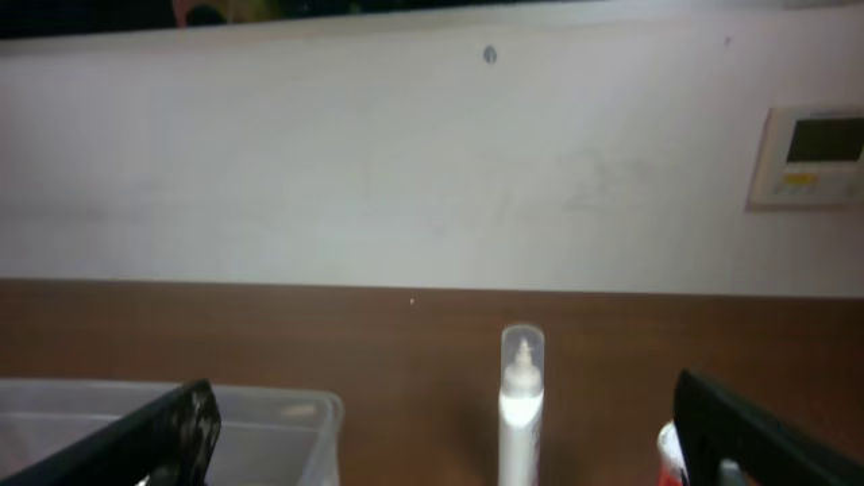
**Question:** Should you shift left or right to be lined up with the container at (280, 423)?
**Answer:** left

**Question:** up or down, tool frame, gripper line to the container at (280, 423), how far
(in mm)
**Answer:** down: 198 millimetres

